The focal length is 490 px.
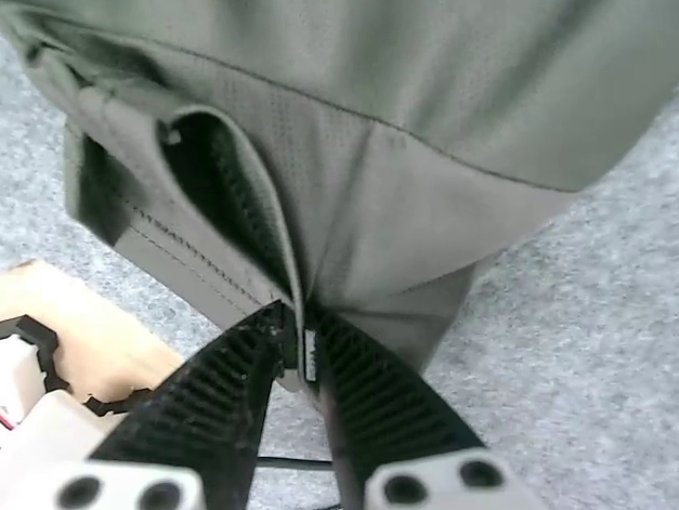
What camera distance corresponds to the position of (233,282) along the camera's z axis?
0.154 meters

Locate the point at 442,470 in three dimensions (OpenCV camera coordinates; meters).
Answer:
(0.016, 0.033, 0.077)

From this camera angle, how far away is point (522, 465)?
0.632 ft

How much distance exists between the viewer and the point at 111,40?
12.0 cm

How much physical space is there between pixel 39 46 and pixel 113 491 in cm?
10.8

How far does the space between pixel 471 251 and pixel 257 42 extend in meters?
0.075

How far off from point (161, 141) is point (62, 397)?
11.8 cm

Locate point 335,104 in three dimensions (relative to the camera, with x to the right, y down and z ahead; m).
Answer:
(-0.001, -0.037, 0.119)

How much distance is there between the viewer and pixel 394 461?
3.23 inches

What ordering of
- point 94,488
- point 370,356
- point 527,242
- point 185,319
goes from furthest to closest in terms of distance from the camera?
point 185,319, point 527,242, point 370,356, point 94,488

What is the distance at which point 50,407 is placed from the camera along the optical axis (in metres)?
0.179

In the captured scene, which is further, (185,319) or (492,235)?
(185,319)

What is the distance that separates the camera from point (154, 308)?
175 mm

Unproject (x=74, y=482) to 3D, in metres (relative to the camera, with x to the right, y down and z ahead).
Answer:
(-0.040, 0.034, 0.073)

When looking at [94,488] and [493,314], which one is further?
[493,314]

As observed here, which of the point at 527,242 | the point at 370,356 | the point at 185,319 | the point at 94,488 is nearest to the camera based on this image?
the point at 94,488

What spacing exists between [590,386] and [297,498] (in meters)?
0.137

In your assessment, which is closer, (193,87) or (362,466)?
(362,466)

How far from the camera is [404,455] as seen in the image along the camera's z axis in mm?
84

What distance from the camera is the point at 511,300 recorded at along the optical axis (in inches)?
6.03

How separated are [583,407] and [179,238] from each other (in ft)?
0.481

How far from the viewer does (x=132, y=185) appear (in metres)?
0.139

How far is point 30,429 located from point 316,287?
12.4 centimetres
